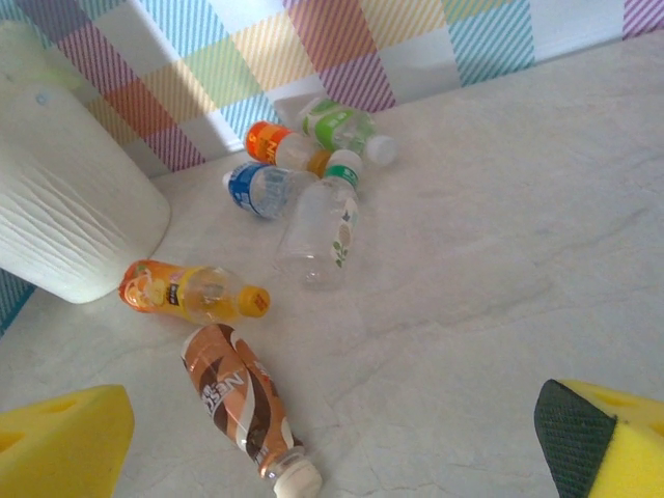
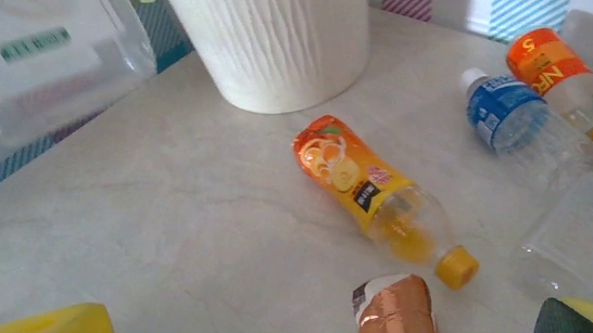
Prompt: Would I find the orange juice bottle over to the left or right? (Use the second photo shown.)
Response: right

